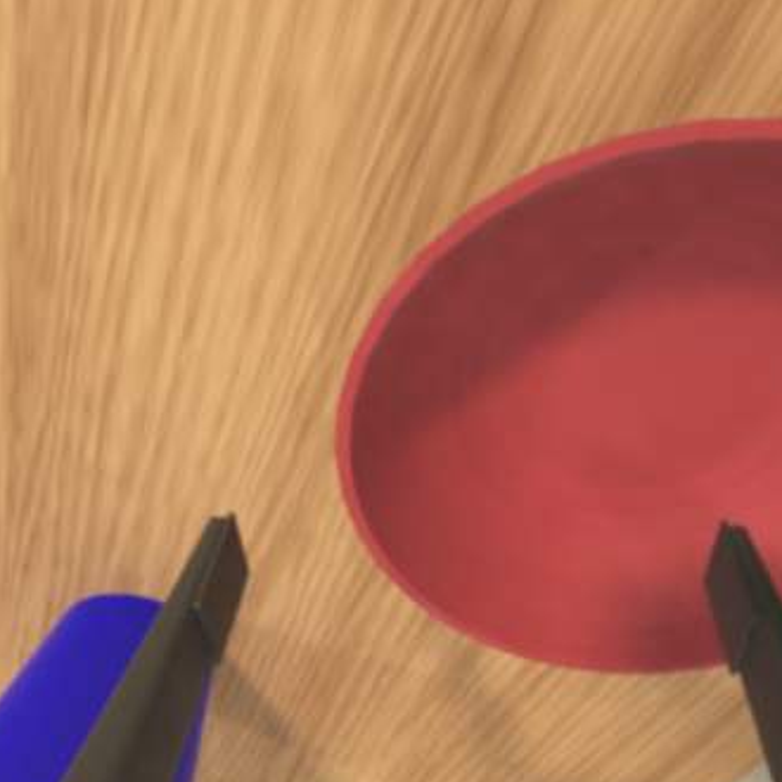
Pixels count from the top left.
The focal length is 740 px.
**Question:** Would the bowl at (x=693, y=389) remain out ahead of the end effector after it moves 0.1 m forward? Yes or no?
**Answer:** No

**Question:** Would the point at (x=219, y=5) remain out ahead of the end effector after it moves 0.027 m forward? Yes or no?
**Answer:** Yes

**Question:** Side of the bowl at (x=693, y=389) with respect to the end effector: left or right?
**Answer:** right

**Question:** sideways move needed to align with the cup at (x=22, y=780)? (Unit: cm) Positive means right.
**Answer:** -11.1

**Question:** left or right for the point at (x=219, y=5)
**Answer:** left

